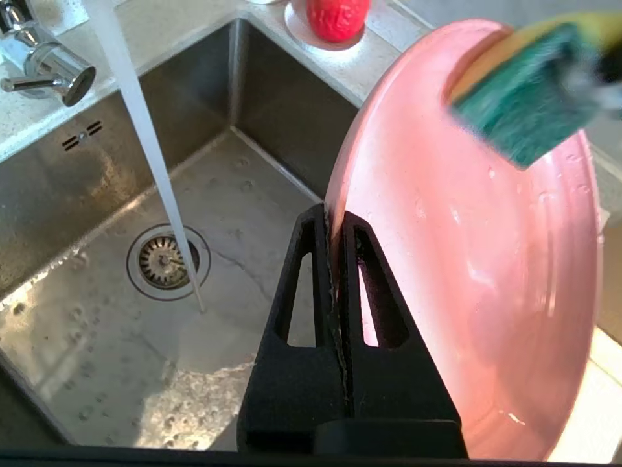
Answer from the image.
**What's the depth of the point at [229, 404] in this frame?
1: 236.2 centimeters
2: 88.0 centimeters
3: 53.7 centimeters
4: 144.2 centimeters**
3

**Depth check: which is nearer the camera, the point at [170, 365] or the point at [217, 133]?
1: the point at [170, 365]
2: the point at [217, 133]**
1

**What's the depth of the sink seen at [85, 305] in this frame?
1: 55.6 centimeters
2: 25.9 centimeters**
1

